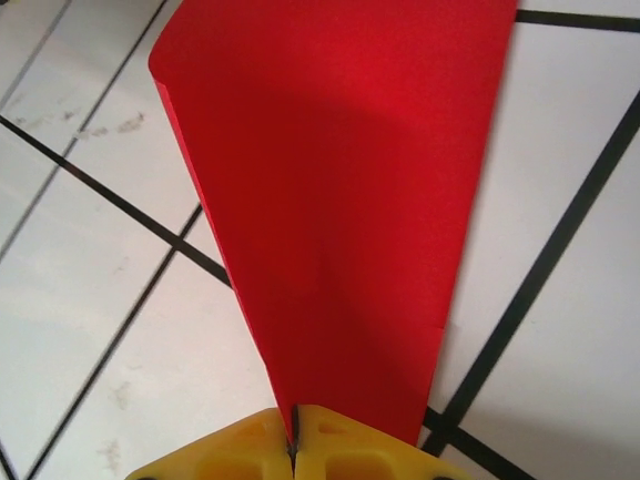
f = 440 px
how far in front of the tool tip is the red paper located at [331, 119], along the approach
(in cm) Tell me briefly.
Answer: Looks like 6.2 cm.
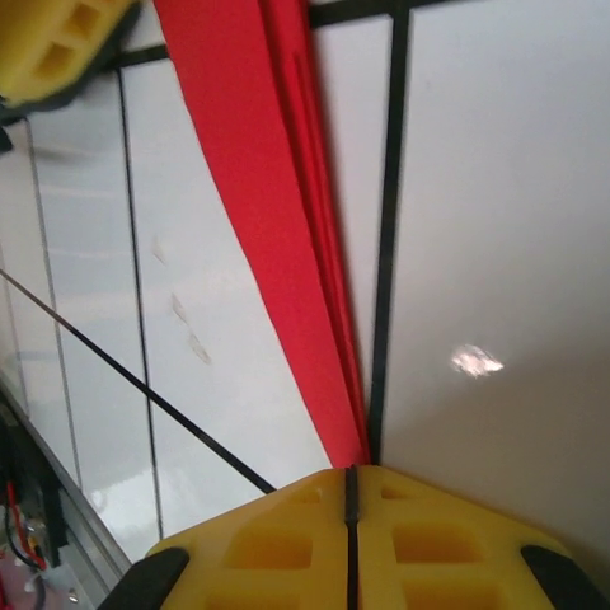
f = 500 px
how far in front of the tool tip is the red strip, along the approach
(in cm) Tell me briefly.
Answer: Looks like 3.5 cm.
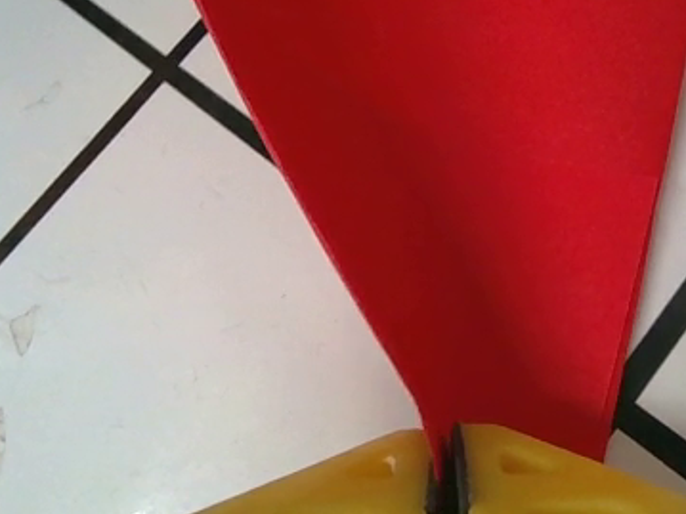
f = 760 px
how far in front of the tool tip is the red paper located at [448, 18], along the approach
(in cm) Tell me briefly.
Answer: Looks like 5.4 cm.
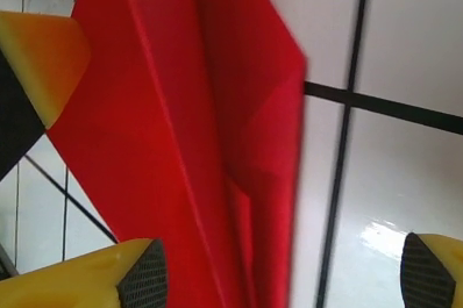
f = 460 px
how far in front of the tool tip is the layered red paper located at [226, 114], along the approach
(in cm) Tell me briefly.
Answer: Looks like 7.3 cm.
